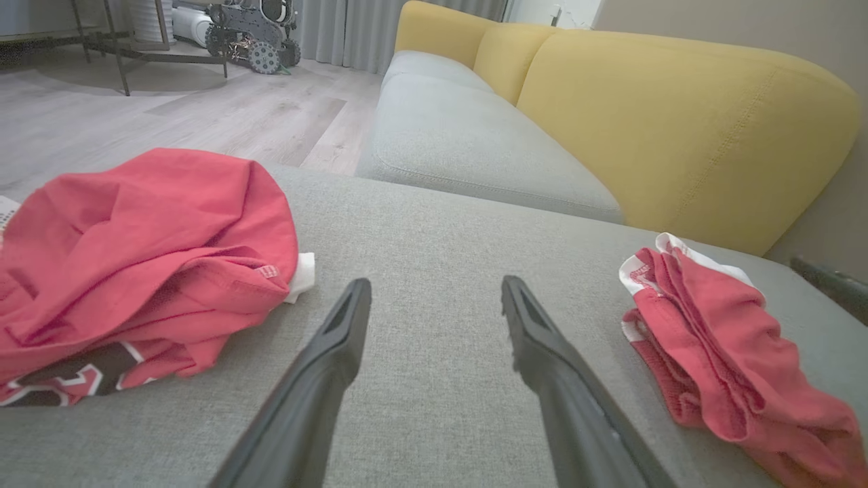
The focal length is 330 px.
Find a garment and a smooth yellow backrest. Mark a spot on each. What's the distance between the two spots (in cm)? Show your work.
Garment: at (700, 329), depth: about 21.1 cm
Smooth yellow backrest: at (709, 126), depth: about 58.9 cm
Gap in the image plane: about 44.2 cm
Depth gap = 58.9 - 21.1 = 37.8 cm
Total distance = sqrt(gap in the image plane^2 + depth gap^2) = sqrt(44.2^2 + 37.8^2) = 58.2 cm
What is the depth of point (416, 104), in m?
0.913
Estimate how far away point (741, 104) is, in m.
0.550
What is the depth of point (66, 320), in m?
0.142
